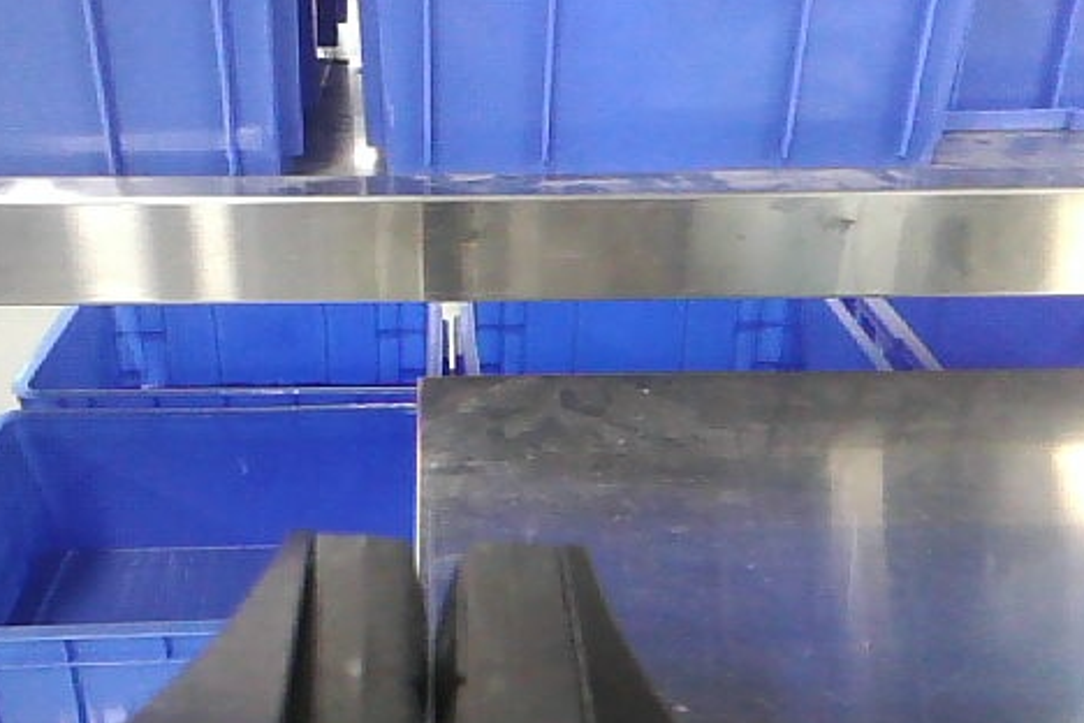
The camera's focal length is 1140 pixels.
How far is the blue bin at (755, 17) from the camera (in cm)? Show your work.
Physical size ≈ 31.5 cm
Edges: (364, 17), (967, 17)
Size in pixels = 967 - 364 = 603 px
Distance = focal length · physical size / size in pixels = 1140 · 31.5 / 603 = 59.6 cm
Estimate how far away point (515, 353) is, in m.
1.265
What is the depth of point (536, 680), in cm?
9.0
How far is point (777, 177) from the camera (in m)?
0.610
